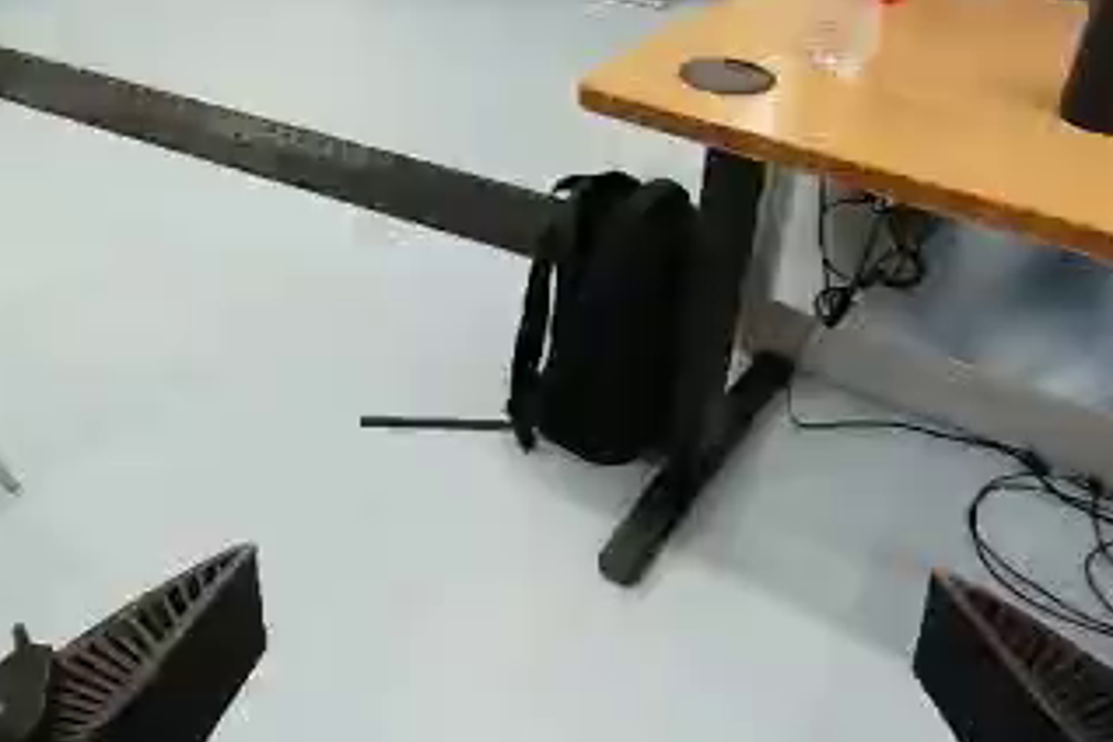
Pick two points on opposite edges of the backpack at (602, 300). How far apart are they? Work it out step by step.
Actual span ≈ 44.3 cm
Edges: (583, 455), (619, 173)
Span in pixels = sqrt((619 - 583)^2 + (455 - 173)^2) = 284 px
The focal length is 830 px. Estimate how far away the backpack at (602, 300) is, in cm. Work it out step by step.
Depth = focal length * actual span / span in pixels = 830 * 44.3 / 284 = 129.5 cm
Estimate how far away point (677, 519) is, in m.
1.255
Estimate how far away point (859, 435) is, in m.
1.433
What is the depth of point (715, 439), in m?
1.306
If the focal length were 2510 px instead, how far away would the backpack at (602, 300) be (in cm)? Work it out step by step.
Depth = focal length * actual span / span in pixels = 2510 * 44.3 / 284 = 391.5 cm
